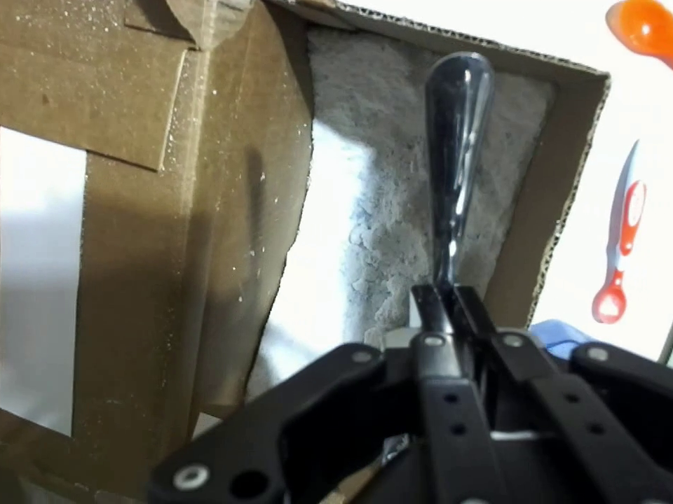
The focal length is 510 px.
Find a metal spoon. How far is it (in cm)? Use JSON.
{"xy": [460, 132], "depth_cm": 15.0}
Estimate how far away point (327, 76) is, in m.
0.331
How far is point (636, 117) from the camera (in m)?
0.433
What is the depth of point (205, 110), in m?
0.215
